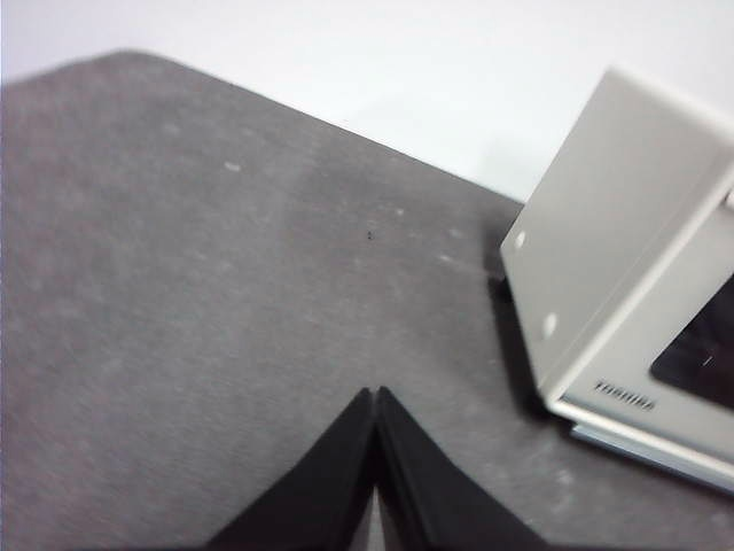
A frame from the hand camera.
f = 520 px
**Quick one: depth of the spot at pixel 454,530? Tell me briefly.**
2.6 in, roughly.

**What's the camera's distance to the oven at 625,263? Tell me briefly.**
It's 11.5 in away.

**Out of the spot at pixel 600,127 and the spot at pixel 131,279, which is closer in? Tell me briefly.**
The nearer one is the spot at pixel 131,279.

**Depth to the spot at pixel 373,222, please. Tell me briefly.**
It's 19.8 in away.

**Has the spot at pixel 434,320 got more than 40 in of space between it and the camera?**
Nope.

